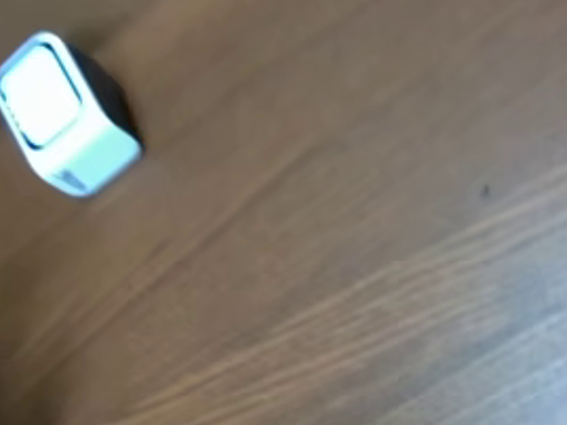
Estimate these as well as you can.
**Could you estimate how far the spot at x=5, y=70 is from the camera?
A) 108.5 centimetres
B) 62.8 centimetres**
B

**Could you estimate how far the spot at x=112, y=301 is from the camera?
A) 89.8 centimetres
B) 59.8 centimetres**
B

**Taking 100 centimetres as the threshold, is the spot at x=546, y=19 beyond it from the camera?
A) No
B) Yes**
A

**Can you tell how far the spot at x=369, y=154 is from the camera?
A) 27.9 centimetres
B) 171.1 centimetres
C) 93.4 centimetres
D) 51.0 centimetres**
D

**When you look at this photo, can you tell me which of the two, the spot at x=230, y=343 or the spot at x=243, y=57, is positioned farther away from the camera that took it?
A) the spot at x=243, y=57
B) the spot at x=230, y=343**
A

